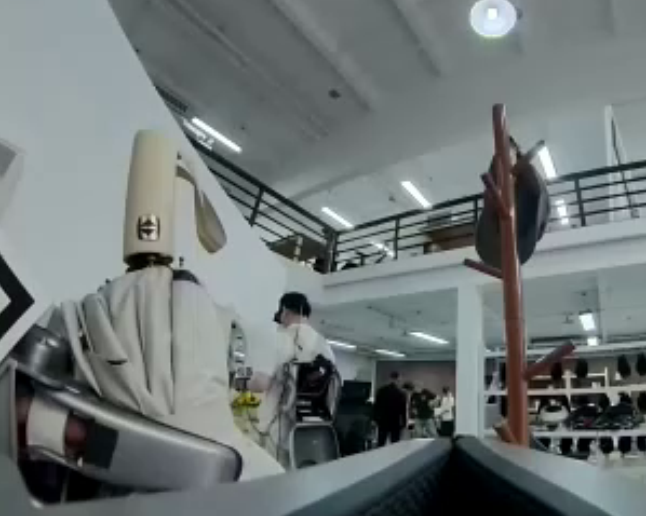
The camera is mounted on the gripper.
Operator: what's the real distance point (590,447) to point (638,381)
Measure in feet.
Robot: 2.7 ft.
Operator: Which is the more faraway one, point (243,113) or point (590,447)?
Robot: Point (243,113).
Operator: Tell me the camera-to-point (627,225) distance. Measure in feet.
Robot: 6.8 ft.
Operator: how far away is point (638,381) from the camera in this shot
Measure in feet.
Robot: 6.4 ft.
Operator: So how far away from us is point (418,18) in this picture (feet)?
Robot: 11.0 ft.
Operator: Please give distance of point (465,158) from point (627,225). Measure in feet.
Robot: 9.1 ft.
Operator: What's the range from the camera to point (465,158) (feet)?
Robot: 14.8 ft.
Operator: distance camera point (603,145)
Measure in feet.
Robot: 11.2 ft.
